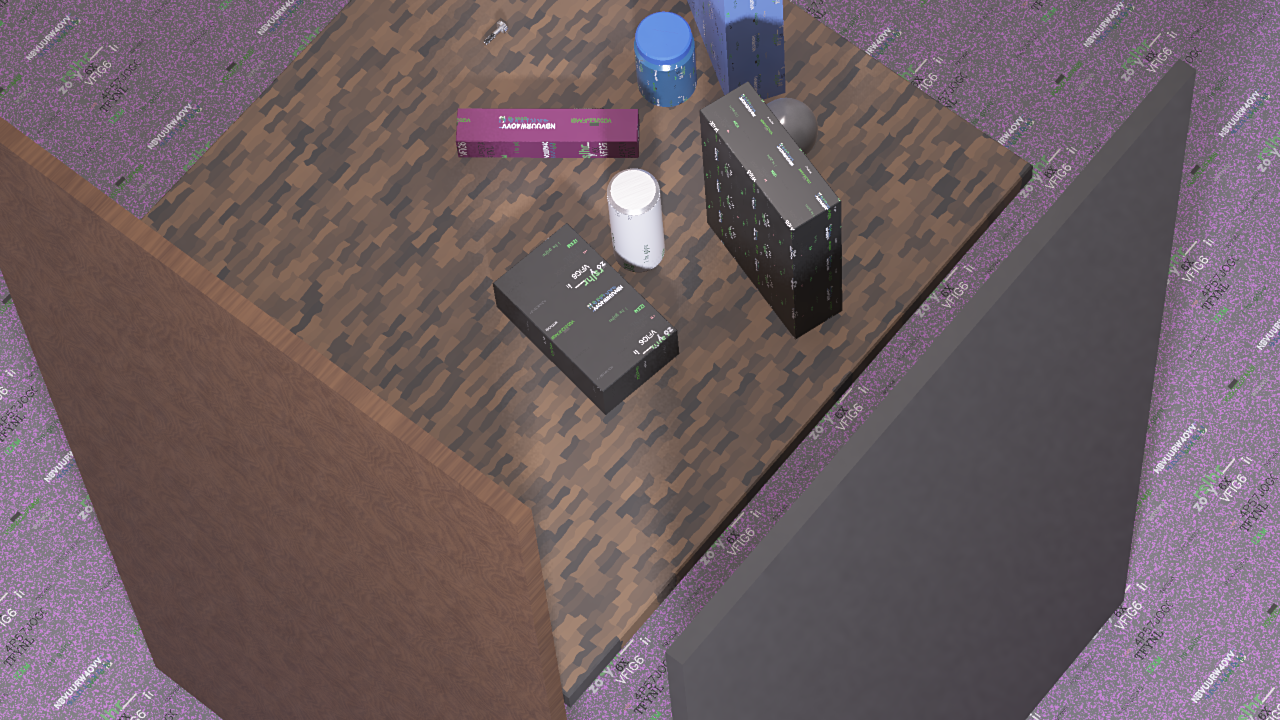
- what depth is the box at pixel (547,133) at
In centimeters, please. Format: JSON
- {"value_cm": 454}
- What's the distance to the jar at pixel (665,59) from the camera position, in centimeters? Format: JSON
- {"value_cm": 450}
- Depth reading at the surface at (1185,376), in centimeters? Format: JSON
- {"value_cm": 545}
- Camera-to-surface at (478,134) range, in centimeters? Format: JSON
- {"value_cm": 454}
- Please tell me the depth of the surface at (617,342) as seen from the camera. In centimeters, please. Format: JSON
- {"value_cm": 441}
